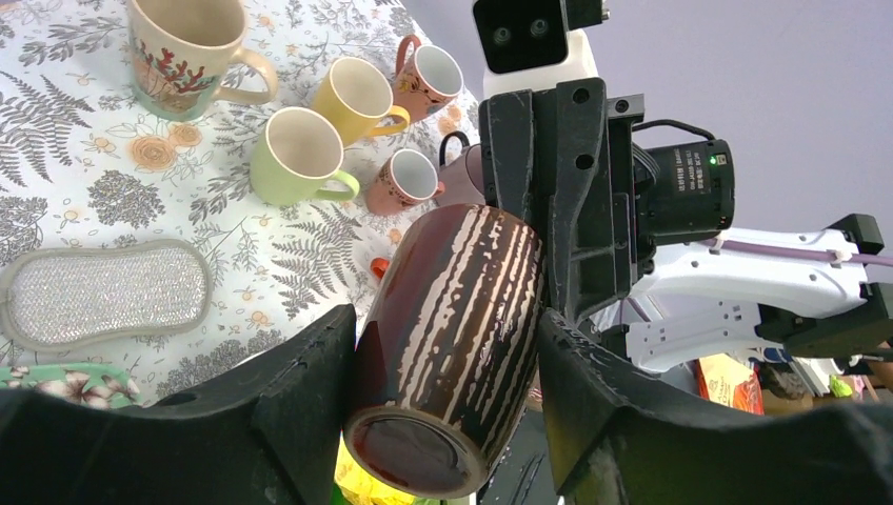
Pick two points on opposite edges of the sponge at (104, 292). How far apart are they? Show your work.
Actual size: about 8.3 cm
Edge pixels: (101, 248), (109, 340)
Apparent size = sqrt((109 - 101)^2 + (340 - 248)^2) = 92 px
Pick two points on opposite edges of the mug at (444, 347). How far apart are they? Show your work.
Actual size: about 5.4 cm
Edge pixels: (367, 320), (532, 379)
Apparent size = sqrt((532 - 367)^2 + (379 - 320)^2) = 175 px
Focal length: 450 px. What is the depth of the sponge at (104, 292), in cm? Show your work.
Depth = focal length * actual size / apparent size = 450 * 8.3 / 92 = 40.6 cm
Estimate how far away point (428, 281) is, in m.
0.140
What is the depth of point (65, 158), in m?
0.419
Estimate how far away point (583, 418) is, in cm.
9.2
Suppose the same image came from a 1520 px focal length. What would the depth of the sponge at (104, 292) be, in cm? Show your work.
Depth = focal length * actual size / apparent size = 1520 * 8.3 / 92 = 137.1 cm
